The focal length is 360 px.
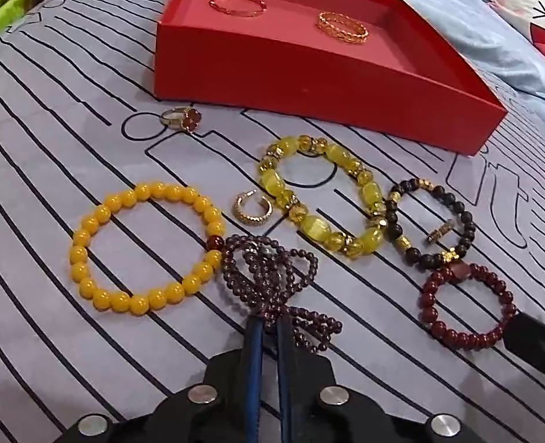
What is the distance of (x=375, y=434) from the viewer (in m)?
0.06

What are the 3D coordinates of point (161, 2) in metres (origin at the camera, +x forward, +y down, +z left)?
(0.289, -0.213, 0.107)

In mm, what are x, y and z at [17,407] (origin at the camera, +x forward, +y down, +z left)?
(89, 64, 89)

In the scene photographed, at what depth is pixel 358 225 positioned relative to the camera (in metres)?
0.18

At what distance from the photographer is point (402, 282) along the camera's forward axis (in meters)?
0.17

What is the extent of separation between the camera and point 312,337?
0.450ft

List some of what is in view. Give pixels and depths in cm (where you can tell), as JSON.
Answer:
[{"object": "red-stone ring", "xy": [181, 120]}, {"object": "red tray", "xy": [327, 84], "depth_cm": 19.6}, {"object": "orange bead bracelet", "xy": [146, 256]}, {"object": "gold ear cuff", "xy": [252, 207], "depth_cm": 16.7}, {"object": "thin red-gold bangle", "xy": [238, 4]}, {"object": "gold chain bangle", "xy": [342, 27]}]

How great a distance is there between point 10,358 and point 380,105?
23.3cm

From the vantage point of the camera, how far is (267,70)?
18.6 cm

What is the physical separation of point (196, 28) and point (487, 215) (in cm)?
21.5

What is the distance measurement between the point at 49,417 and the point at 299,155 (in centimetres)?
17.5

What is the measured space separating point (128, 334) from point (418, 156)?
206 millimetres

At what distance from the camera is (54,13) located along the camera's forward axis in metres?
0.24

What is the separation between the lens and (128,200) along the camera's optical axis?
0.15 m

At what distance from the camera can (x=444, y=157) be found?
0.24 m

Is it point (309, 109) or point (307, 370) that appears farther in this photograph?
point (309, 109)

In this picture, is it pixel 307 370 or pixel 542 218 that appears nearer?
pixel 307 370

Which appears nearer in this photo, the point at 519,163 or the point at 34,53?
the point at 34,53
